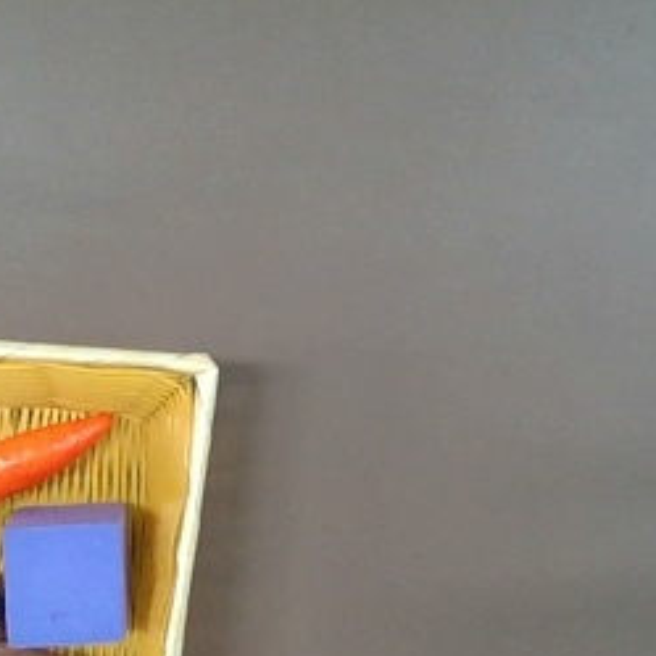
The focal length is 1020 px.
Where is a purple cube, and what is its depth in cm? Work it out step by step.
Location: (67, 551)
Opposite edges: (65, 507), (65, 644)
Span in pixels = 644 - 507 = 137 px
Actual span ~ 6.9 cm
Depth = focal length * actual span / span in pixels = 1020 * 6.9 / 137 = 51.4 cm
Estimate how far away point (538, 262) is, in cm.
54.1
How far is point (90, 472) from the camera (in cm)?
55.8
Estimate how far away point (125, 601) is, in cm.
51.3
